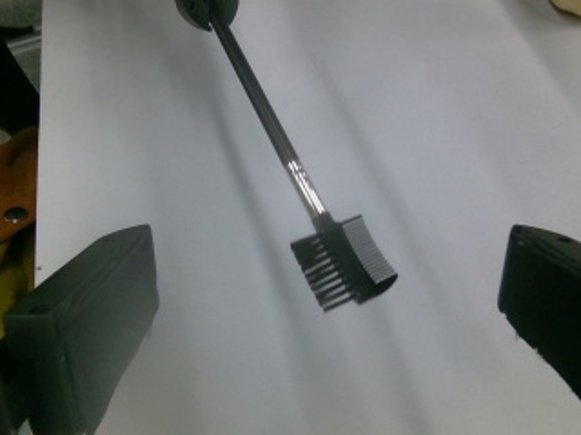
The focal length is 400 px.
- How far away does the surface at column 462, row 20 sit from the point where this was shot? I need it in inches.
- 9.3 in
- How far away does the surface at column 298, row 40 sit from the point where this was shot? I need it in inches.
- 9.6 in
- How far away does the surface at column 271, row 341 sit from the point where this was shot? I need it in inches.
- 7.1 in
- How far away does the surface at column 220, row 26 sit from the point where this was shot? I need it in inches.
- 6.2 in
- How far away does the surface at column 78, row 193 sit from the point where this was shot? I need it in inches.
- 8.6 in
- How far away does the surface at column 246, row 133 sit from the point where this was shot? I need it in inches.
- 8.7 in
